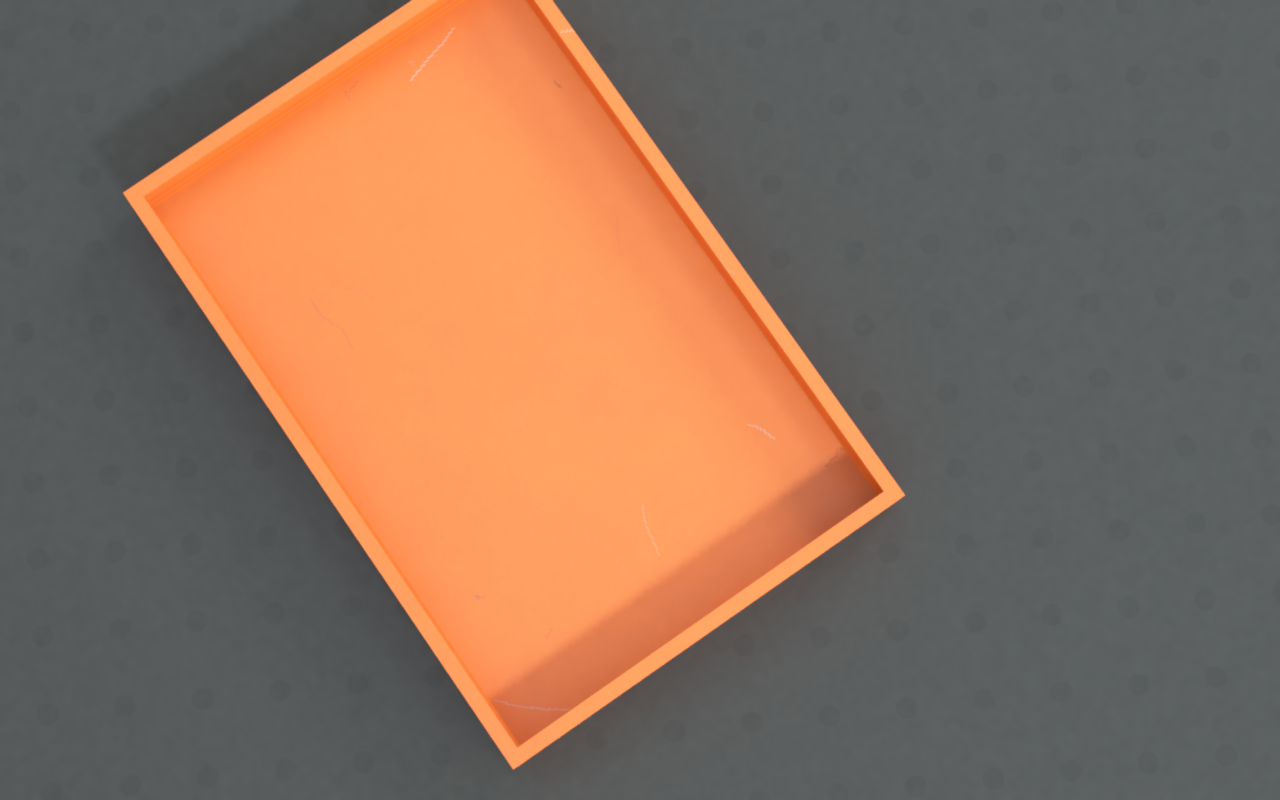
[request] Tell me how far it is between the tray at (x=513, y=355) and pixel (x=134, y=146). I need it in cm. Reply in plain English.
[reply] I get 6.8 centimetres.
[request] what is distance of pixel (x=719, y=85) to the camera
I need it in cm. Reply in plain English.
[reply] Approximately 33.6 centimetres.
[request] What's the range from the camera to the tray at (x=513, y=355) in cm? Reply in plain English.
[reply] The depth is 32.7 centimetres.
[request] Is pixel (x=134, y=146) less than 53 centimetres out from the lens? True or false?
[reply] true
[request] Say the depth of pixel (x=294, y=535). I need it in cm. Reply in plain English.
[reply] The camera is 32.7 centimetres from pixel (x=294, y=535).
